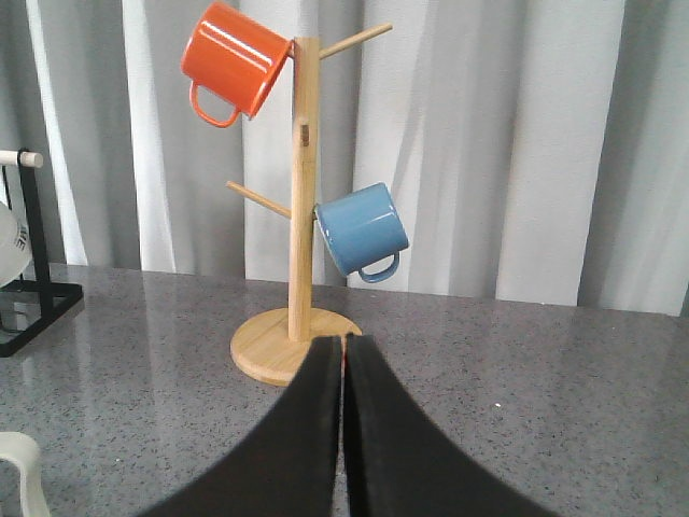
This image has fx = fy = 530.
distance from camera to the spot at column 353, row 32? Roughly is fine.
Somewhere near 59cm.
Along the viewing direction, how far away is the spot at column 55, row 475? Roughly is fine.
Estimated at 36cm.
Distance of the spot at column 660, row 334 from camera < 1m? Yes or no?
Yes
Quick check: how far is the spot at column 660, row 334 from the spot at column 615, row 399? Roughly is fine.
They're about 17cm apart.
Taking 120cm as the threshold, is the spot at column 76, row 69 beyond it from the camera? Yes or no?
No
